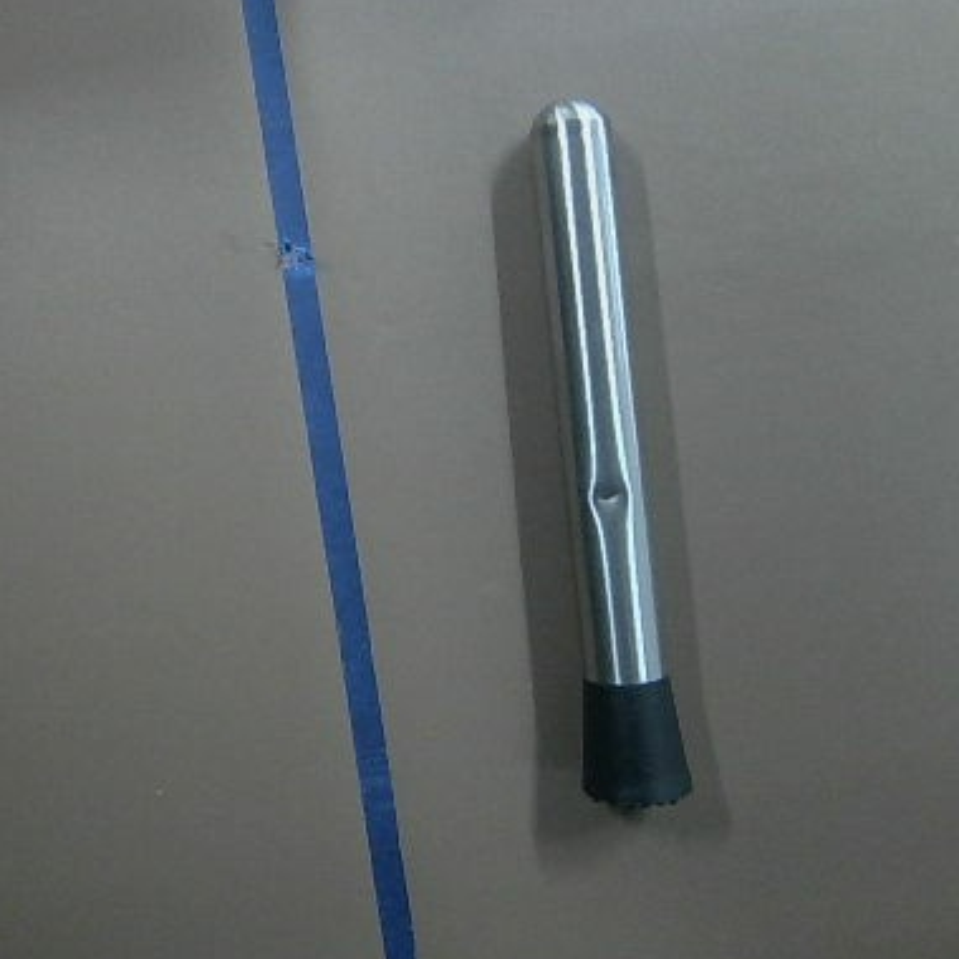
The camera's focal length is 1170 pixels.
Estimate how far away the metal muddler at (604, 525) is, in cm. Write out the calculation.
True size ≈ 20.6 cm
Endpoints: (551, 108), (640, 806)
Apparent size = √((640 - 551)² + (806 - 108)²) = 704 px
Depth = focal length × true size / apparent size = 1170 × 20.6 / 704 = 34.2 cm
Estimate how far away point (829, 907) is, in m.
0.368
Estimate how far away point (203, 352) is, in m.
0.363
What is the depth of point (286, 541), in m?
0.364
